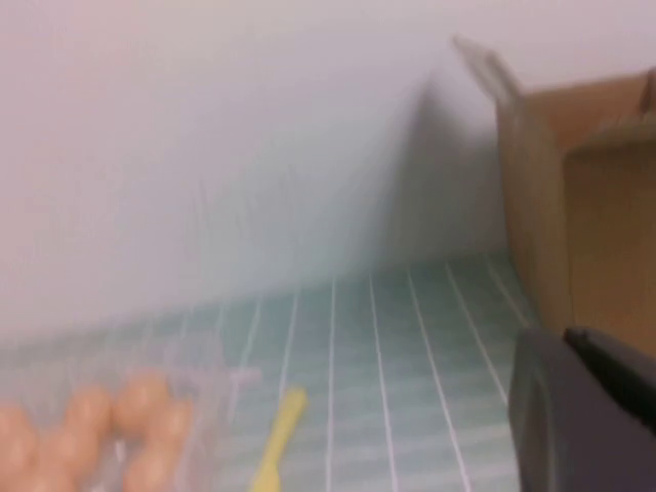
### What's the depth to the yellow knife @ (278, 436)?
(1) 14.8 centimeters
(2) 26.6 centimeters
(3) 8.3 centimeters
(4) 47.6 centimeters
4

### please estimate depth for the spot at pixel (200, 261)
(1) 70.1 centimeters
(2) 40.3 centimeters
1

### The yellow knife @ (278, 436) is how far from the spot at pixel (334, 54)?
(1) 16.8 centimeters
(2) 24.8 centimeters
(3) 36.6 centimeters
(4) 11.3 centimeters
3

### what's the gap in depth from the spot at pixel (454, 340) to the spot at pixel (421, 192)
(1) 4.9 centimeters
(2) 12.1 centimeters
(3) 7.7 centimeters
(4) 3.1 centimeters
2

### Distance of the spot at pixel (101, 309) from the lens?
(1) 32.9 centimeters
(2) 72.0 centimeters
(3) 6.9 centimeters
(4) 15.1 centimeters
2

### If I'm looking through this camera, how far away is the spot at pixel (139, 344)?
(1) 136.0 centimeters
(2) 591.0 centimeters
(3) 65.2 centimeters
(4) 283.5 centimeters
3

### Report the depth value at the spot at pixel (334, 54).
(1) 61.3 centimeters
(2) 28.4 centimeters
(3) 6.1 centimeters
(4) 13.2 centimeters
1

